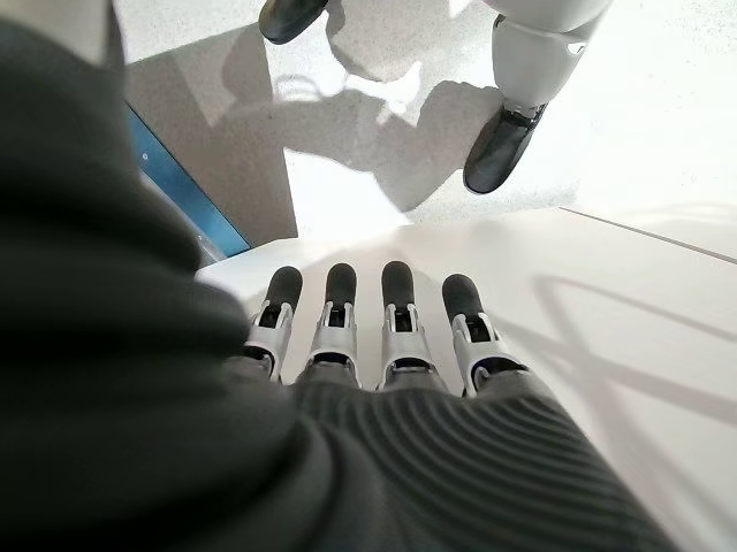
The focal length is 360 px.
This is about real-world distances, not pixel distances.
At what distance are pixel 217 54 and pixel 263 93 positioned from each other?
0.275ft

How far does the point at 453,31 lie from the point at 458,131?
0.425ft

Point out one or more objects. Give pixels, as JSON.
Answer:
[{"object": "pale floor", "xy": [645, 323]}]

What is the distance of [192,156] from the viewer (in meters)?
0.63

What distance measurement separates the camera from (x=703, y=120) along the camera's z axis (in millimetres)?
475

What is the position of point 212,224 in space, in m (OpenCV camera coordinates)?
(-0.156, -0.035, 0.431)

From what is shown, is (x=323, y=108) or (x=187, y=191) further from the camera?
(x=323, y=108)

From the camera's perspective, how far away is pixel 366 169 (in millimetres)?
585

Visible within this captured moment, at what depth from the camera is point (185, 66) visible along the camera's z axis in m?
0.57

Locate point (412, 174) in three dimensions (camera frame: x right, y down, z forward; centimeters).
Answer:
(10.9, -12.8, 57.4)

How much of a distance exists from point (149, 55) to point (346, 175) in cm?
35.3

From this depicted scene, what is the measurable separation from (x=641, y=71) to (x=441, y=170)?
0.27 m

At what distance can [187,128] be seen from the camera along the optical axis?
618 mm

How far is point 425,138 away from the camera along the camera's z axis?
55.6cm

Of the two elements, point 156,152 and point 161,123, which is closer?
point 156,152

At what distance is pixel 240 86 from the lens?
22.76 inches

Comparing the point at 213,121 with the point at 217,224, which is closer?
the point at 217,224

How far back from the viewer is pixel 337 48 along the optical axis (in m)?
0.54
